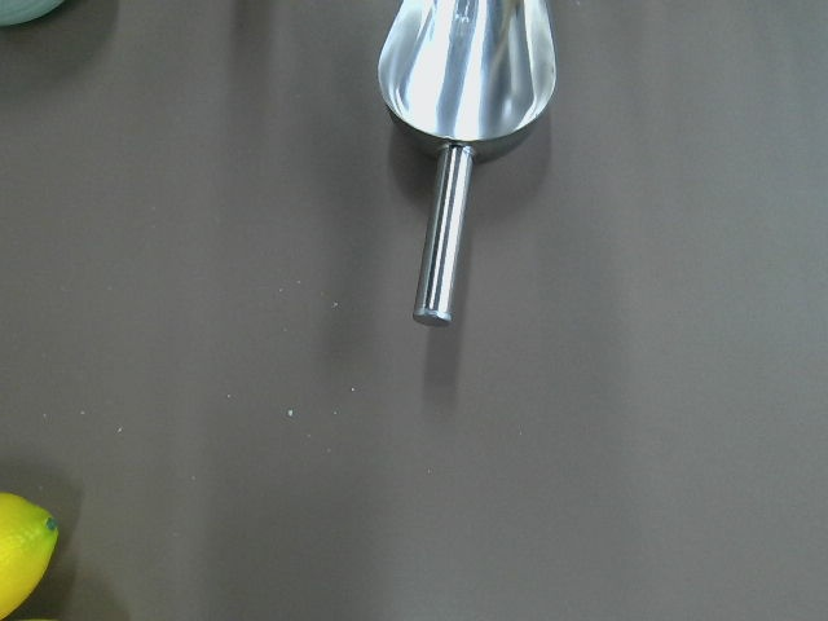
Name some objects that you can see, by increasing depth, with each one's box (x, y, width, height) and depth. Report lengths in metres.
1. yellow lemon: [0, 493, 58, 127], 0.294 m
2. metal scoop: [378, 0, 178, 326], 0.339 m

